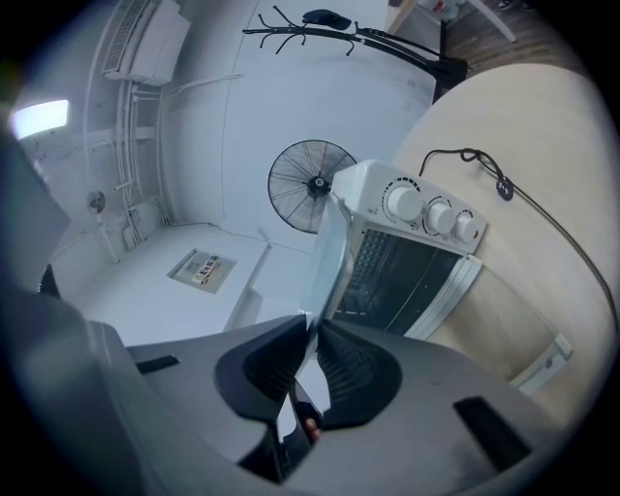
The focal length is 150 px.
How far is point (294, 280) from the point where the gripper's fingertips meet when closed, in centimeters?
137.3

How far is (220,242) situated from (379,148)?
2004mm

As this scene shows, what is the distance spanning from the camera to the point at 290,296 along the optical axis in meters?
1.267

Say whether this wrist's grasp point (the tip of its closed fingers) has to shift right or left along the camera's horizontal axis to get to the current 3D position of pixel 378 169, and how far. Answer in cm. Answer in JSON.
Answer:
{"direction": "right", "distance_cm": 8.1}

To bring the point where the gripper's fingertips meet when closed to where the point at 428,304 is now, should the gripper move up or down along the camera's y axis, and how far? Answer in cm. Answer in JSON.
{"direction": "down", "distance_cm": 8.2}

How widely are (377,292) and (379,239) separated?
0.190 meters

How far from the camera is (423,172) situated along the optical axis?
0.367 metres

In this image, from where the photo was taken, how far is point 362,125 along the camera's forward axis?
1.110m

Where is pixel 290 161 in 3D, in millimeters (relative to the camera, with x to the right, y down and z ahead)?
(-157, -624, 1018)

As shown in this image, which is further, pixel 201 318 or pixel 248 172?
pixel 248 172

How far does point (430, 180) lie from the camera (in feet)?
1.108

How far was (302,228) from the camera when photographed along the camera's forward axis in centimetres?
128.1

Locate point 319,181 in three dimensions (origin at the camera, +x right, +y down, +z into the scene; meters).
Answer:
(0.066, -0.493, 1.110)

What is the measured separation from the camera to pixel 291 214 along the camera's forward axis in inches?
48.08

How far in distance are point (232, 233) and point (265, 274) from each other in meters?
0.799

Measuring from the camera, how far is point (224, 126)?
3.758ft

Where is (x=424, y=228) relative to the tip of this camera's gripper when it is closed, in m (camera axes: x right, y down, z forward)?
(0.161, -0.074, 0.061)

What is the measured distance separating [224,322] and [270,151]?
1.553m

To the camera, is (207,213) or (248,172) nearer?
(248,172)

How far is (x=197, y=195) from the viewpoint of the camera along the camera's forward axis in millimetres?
1539

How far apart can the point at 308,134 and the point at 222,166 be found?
998 millimetres

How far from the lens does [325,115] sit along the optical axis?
109.8 cm

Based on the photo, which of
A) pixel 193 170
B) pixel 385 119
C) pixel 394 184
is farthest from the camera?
pixel 193 170

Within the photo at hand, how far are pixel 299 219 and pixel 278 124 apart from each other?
964mm

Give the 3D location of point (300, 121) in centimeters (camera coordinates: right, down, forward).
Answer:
(-9.5, -114.9, 114.0)

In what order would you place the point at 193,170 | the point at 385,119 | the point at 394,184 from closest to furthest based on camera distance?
the point at 394,184, the point at 385,119, the point at 193,170
